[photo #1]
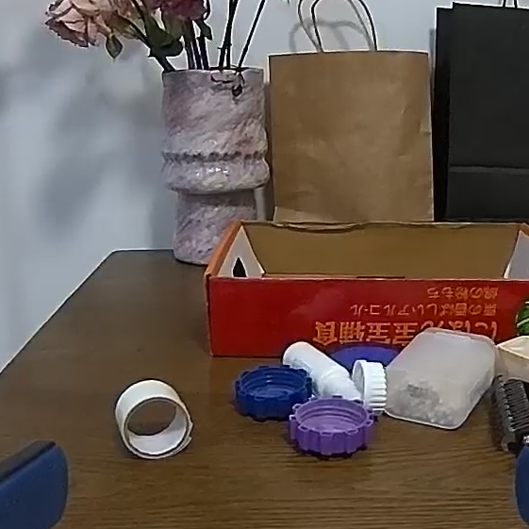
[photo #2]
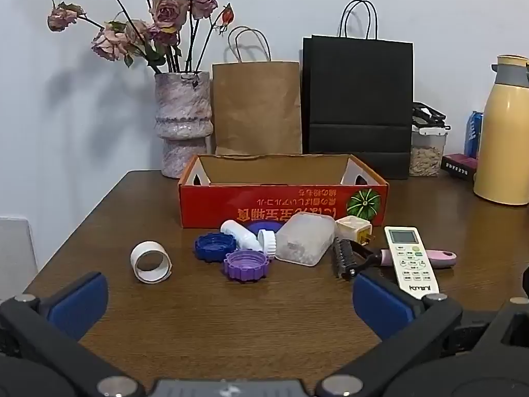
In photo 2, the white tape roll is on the left.
